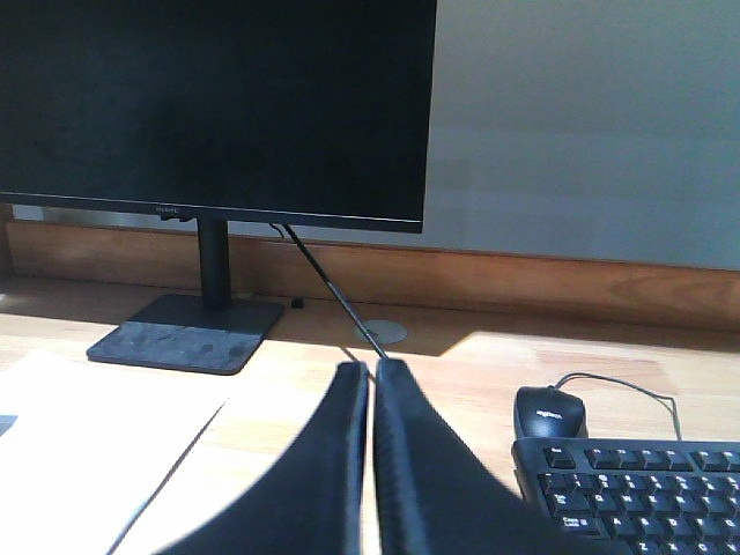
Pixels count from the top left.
Q1. Work out how far the surface at (306, 361) is from the surface at (396, 424). Report lengths in inches. Format: JSON
A1. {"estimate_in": 21.7}

Q2. I'd like to know the distance between the surface at (369, 306) and the surface at (450, 368). Report lengths in inches. Format: JSON
A2. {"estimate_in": 7.2}

Q3. Between the surface at (297, 454) and the surface at (60, 511), how far is it? Report lengths in inches. Format: JSON
A3. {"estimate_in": 16.2}

Q4. Camera distance of the surface at (60, 511)? Report lengths in inches. Format: JSON
A4. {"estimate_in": 15.9}

Q5. What's the difference between how far the surface at (306, 361) is and how far the surface at (396, 424) is from the camera? Report lengths in inches. Format: JSON
A5. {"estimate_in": 21.2}

Q6. What's the distance to the surface at (278, 319) from the camera position? Report lengths in inches. Format: JSON
A6. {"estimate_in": 28.5}

Q7. Is the surface at (369, 306) in front of the surface at (450, 368), as seen from the camera? Format: JSON
A7. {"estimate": false}

